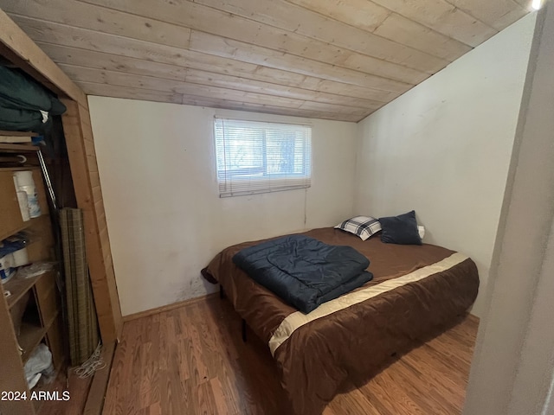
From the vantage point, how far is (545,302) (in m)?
0.37

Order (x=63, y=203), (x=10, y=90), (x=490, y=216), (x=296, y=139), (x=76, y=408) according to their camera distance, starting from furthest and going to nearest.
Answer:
(x=296, y=139) → (x=490, y=216) → (x=63, y=203) → (x=76, y=408) → (x=10, y=90)

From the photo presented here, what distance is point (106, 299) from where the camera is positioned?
1.81 m

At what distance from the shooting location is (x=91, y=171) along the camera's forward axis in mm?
1736

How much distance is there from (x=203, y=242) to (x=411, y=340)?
1.97 m

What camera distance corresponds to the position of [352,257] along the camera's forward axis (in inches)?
71.6

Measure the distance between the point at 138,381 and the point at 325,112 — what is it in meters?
2.97

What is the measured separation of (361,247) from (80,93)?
2.68 m

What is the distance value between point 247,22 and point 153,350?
7.85 ft

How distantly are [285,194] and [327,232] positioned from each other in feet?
2.30

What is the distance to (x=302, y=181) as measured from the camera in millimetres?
2912

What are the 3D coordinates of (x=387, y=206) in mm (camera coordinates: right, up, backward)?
(1361, 16, -2906)

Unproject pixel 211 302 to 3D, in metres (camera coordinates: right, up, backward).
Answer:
(-0.69, -1.00, -2.48)

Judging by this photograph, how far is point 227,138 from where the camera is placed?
93.7 inches

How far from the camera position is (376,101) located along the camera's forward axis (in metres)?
2.66

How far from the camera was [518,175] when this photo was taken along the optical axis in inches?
15.9

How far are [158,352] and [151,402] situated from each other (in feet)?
1.35

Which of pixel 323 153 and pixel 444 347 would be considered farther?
pixel 323 153

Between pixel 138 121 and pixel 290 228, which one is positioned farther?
pixel 290 228

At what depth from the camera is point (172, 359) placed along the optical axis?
176 cm

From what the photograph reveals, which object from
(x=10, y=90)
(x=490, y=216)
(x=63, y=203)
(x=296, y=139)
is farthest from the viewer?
(x=296, y=139)

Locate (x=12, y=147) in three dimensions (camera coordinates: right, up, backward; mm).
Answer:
(-1403, 319, -1250)

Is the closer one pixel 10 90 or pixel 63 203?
pixel 10 90
